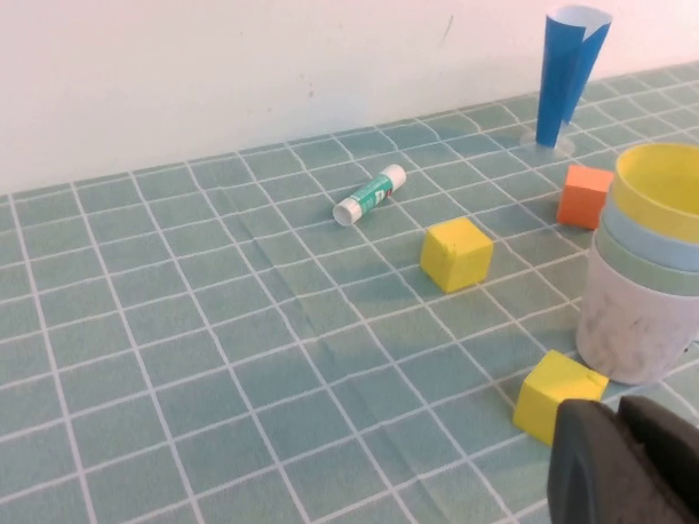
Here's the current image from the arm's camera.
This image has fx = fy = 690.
Would you say the pale pink cup at column 634, row 330 lies more than 650 mm from where the camera is?
=> no
Find the difference in distance from the camera, the spot at pixel column 165, row 212 versus the pale green cup at column 641, row 274. Report lengths in mm. No need to be exact. Leave out the unit.
=> 179
Compared with the light blue cup at column 651, row 239, is the spot at pixel column 498, row 139 closer to the camera?
=> no
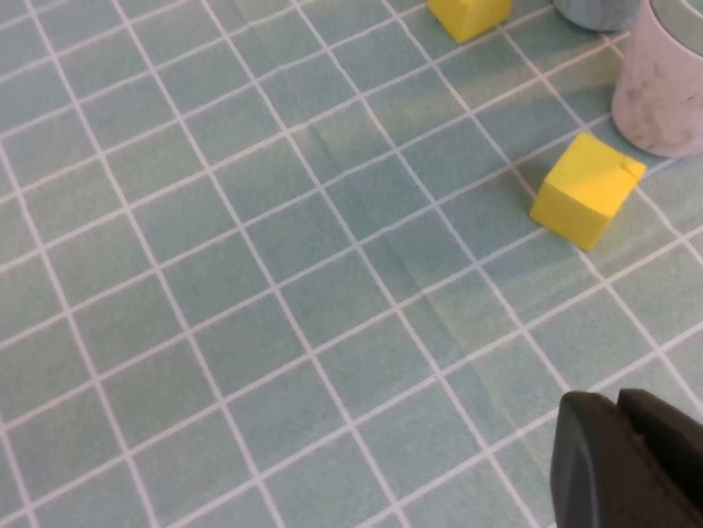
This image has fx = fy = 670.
Would you say the yellow cube at column 584, row 190 lies more than 180 mm from where the camera is?
=> yes
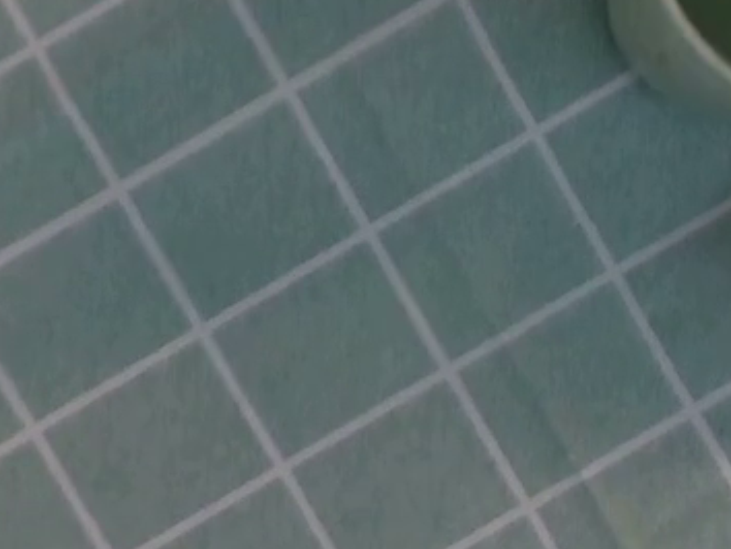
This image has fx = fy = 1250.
Would you say the spot at pixel column 701, row 11 lies more than 420 mm from where the camera is?
=> no
